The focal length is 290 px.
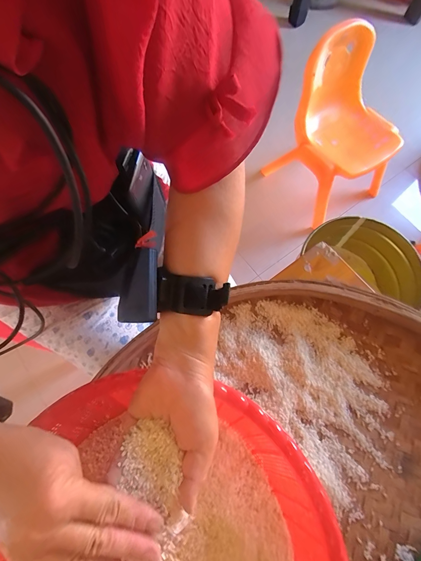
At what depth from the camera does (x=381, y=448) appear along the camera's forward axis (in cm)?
39.3

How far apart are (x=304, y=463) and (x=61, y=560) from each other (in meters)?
0.21

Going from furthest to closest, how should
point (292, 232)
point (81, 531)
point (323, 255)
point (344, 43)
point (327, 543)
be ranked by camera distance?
point (292, 232) → point (344, 43) → point (323, 255) → point (327, 543) → point (81, 531)

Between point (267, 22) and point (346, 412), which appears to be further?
point (346, 412)

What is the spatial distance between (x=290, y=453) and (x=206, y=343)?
0.449ft

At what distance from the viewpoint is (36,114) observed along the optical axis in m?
0.15

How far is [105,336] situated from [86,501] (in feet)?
0.80

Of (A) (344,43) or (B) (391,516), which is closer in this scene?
(B) (391,516)

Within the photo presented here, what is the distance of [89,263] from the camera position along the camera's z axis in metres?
0.37

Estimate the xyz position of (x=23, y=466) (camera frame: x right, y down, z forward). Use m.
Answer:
(-0.143, 0.143, 0.223)

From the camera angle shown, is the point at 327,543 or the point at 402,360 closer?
the point at 327,543

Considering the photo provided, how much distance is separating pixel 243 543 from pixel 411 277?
0.73 metres

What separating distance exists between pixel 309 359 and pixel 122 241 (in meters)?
0.31

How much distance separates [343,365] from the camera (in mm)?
425

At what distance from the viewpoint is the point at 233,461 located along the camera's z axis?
1.174 ft

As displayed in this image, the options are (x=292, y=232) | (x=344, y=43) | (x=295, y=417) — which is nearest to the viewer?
(x=295, y=417)

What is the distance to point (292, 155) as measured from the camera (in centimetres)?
103.9

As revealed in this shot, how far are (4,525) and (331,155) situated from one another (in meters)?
1.11

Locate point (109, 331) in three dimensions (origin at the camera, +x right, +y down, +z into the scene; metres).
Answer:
(-0.153, 0.078, 0.443)

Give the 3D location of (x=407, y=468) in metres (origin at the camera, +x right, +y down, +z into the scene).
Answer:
(0.261, 0.249, 0.385)

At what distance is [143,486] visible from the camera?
25.5 centimetres

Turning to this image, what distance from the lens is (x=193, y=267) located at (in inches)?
10.89

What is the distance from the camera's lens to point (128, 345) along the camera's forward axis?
1.315 feet
